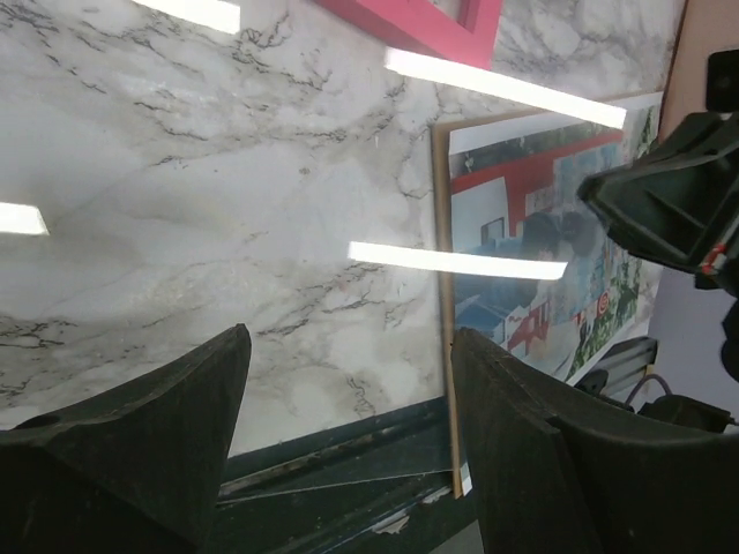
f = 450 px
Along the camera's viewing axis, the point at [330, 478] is 288 millimetres out.
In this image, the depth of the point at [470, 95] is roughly 298 millimetres.
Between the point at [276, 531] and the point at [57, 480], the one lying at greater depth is the point at [276, 531].
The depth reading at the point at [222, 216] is 202 millimetres.
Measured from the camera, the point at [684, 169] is 265 millimetres away.
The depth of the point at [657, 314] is 718 millimetres.
